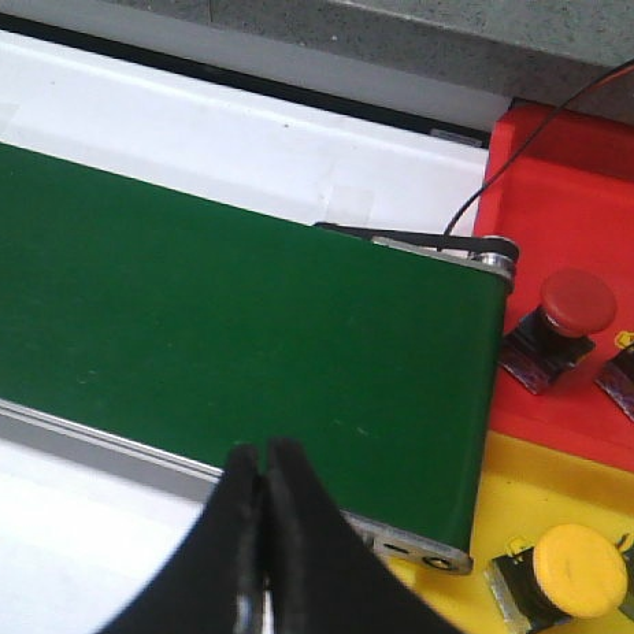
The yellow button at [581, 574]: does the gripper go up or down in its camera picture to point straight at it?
down
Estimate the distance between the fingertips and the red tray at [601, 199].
0.448 m
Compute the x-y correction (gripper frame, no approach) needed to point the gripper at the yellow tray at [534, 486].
0.146 m right, then 0.148 m down
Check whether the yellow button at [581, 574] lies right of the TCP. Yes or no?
yes
